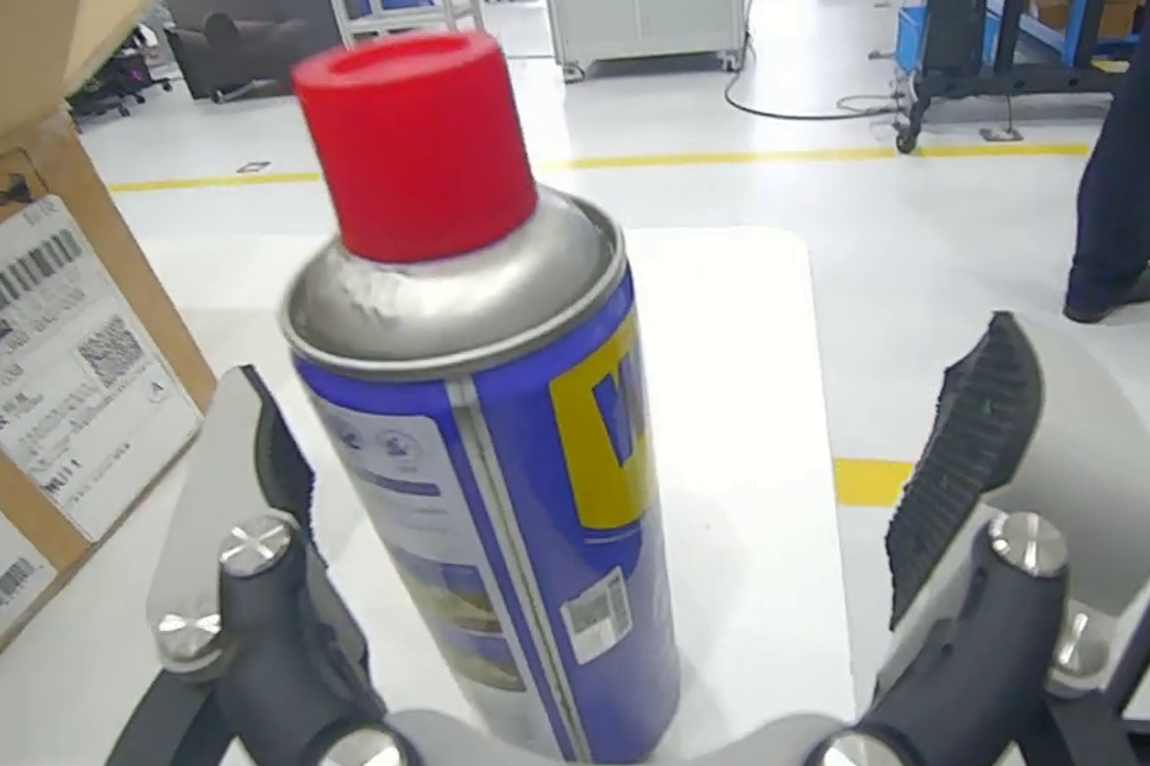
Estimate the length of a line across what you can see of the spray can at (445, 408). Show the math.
Physical span ≈ 5.6 cm
Edges: (322, 423), (643, 385)
Span in pixels = √((643 − 322)² + (423 − 385)²) = 323 px
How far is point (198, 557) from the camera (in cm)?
8.6
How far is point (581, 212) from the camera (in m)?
0.119
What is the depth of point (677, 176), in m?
2.181
